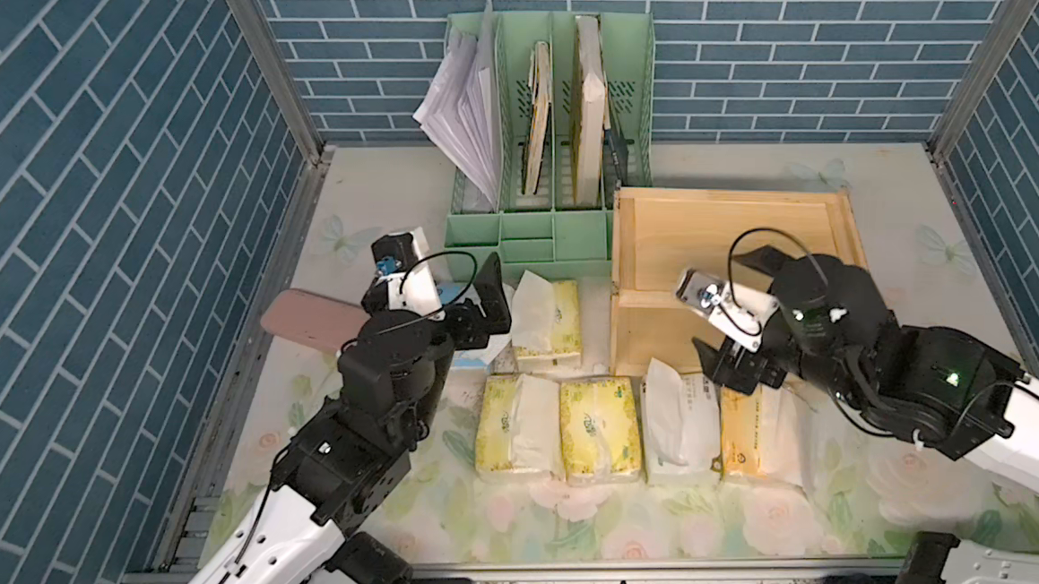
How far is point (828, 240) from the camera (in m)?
0.84
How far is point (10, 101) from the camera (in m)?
0.63
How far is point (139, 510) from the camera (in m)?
0.81
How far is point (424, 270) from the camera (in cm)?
61.8
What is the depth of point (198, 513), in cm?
84.6
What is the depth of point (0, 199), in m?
0.62
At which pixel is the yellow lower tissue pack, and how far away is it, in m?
(602, 432), 0.854 m
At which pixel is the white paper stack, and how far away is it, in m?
(460, 107), 0.923 m
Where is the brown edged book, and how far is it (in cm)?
(541, 55), 107.4 cm
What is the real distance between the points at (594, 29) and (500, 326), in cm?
54.0
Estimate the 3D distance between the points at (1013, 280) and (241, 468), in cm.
118.2
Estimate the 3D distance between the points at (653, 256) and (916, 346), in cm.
36.9
